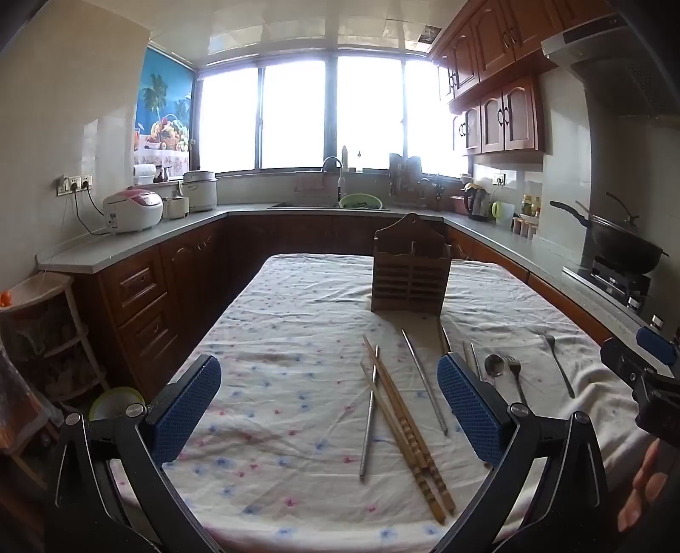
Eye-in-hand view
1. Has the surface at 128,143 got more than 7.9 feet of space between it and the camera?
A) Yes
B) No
B
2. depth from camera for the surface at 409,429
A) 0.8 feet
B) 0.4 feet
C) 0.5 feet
A
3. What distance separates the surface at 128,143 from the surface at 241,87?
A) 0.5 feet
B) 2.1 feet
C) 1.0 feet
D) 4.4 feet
D
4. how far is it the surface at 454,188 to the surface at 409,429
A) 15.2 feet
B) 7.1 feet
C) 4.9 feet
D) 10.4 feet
B
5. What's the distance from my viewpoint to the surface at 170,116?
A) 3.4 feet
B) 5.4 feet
B
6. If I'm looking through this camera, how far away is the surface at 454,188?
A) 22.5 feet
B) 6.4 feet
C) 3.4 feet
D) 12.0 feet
B
